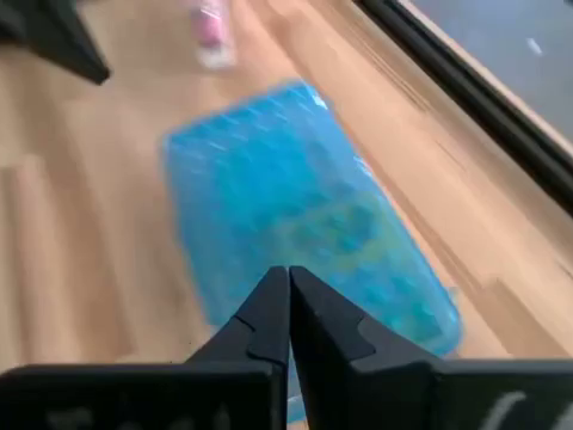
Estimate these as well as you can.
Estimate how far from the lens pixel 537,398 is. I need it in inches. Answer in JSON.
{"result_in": 1.5}
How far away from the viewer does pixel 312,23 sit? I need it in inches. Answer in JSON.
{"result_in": 15.8}
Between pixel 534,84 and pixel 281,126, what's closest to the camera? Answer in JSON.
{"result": "pixel 281,126"}
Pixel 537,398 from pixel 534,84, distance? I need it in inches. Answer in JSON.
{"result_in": 67.2}
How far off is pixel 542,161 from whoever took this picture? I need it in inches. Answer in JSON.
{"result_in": 11.6}
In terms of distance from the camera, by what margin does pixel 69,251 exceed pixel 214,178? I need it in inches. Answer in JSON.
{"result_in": 2.2}
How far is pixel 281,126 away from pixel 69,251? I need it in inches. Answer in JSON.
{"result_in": 8.0}
